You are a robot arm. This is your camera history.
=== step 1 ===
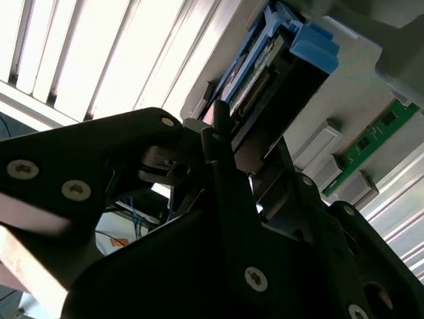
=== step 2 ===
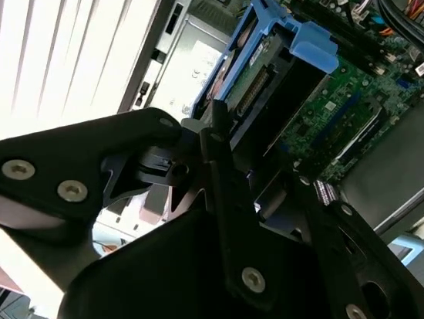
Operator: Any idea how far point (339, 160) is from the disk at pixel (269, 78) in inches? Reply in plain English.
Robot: The Euclidean distance from point (339, 160) to the disk at pixel (269, 78) measures 16.2 inches.
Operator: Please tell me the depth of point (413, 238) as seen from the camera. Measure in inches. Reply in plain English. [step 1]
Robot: Point (413, 238) appears at a camera distance of 13.7 inches.
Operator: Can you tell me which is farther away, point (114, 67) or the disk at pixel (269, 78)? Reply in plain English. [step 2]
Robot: Of the two, point (114, 67) and the disk at pixel (269, 78), the farther is point (114, 67).
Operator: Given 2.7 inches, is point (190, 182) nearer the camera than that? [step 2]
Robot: No.
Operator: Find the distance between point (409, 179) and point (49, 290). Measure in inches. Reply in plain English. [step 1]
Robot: The real-world distance between point (409, 179) and point (49, 290) is approximately 13.3 inches.
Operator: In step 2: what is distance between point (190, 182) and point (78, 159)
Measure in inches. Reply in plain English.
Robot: The 3D distance between point (190, 182) and point (78, 159) comes to 1.7 inches.
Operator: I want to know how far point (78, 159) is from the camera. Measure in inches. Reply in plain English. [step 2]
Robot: Point (78, 159) lies at roughly 3.1 inches from the camera.
